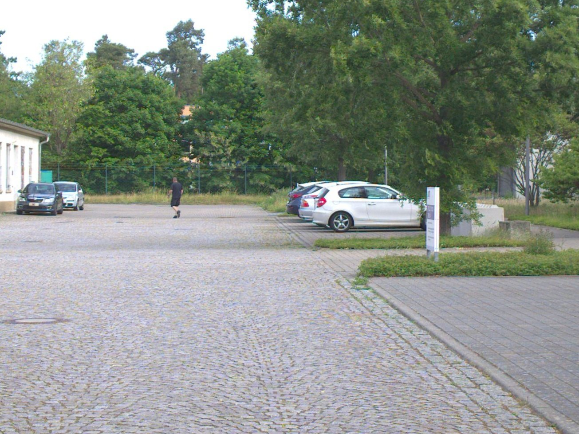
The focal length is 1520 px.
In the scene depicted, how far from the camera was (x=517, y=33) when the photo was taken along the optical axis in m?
31.3

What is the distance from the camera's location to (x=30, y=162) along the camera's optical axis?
76.0 m

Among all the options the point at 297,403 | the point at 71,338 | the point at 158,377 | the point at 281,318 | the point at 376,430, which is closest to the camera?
the point at 376,430

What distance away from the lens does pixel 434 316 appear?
16850 mm

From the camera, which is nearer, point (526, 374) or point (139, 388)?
point (139, 388)

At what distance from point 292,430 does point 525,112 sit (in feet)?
80.8

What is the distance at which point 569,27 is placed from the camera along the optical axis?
109 feet

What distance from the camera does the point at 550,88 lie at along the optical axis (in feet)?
122

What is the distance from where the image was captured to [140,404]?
10265mm

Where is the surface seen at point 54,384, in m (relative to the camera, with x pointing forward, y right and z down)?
(11.26, -1.74, 1.24)

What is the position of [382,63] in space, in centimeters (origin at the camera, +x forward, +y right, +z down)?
(3154, 192, -316)

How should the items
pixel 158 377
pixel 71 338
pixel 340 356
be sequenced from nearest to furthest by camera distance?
pixel 158 377
pixel 340 356
pixel 71 338

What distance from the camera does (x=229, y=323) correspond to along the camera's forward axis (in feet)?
53.8

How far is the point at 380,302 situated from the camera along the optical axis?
62.9ft

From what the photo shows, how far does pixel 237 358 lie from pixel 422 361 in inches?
62.5

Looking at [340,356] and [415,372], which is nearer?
[415,372]

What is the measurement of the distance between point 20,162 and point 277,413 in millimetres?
62839

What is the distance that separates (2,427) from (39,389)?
1492 millimetres

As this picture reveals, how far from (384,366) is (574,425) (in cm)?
309

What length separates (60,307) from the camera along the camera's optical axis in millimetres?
18547

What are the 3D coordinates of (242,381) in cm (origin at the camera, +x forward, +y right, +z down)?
(1150, -35, 124)

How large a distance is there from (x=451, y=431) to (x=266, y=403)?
1510 mm
